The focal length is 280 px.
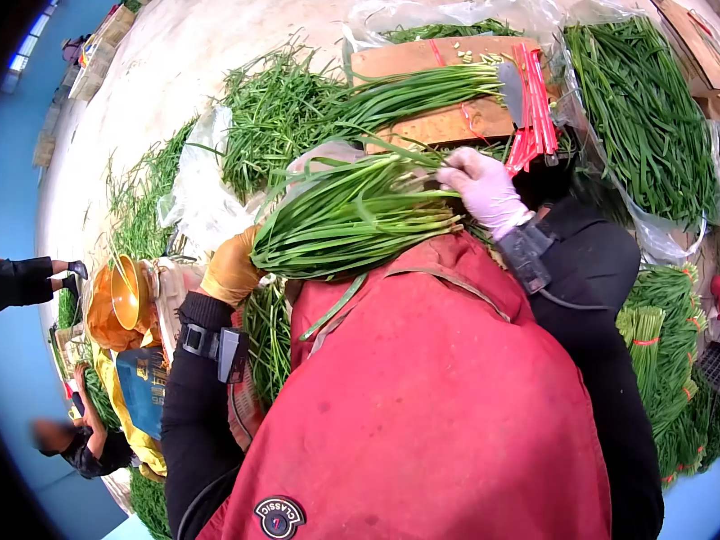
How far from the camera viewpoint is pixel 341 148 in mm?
454

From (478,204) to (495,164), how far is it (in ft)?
0.17

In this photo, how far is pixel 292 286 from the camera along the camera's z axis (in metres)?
0.42

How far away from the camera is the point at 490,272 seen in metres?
0.35

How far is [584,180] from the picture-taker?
1.588 feet

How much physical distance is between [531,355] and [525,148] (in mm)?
497

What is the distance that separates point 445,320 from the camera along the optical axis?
0.22 m

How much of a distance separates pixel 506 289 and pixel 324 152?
0.35 m

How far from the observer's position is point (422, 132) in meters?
0.53

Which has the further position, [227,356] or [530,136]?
[530,136]

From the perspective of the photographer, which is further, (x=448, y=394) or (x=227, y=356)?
(x=227, y=356)

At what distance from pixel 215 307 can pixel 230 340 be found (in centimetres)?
4.7

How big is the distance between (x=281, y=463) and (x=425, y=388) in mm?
117

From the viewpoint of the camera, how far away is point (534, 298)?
28.3 centimetres

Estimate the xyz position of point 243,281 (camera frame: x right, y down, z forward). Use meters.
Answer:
(-0.152, 0.016, 0.339)

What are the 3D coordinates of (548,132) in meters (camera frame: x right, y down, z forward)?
(0.409, -0.304, 0.454)

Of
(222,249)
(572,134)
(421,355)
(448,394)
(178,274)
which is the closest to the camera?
(448,394)

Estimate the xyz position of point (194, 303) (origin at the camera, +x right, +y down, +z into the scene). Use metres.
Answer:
(-0.212, 0.043, 0.309)

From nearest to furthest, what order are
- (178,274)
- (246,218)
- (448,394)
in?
(448,394)
(178,274)
(246,218)

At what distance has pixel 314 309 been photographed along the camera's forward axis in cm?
41.9

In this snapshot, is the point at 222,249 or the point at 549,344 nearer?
the point at 549,344

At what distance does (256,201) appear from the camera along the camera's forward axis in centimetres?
78.5

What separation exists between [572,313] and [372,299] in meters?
0.24
